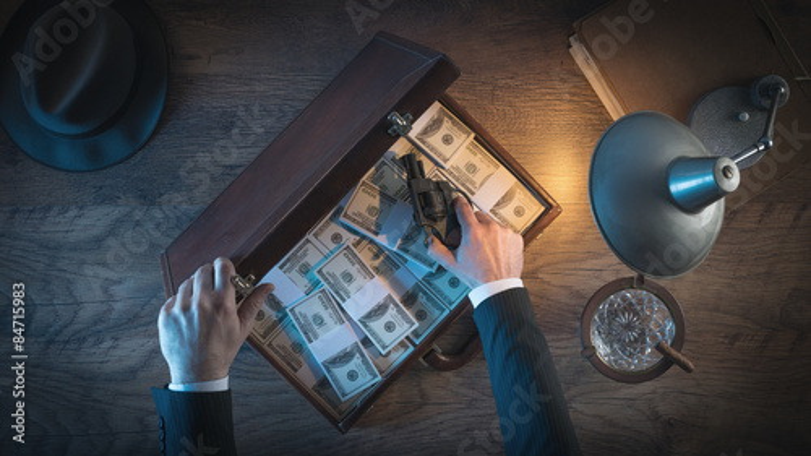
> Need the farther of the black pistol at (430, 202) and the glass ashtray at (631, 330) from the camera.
glass ashtray
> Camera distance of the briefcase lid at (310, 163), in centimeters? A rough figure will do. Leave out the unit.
69
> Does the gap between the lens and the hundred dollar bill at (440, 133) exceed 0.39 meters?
Yes.
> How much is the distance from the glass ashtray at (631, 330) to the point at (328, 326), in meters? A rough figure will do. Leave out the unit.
0.43
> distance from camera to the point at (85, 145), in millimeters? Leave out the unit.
829
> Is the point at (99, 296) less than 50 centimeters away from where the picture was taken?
No.
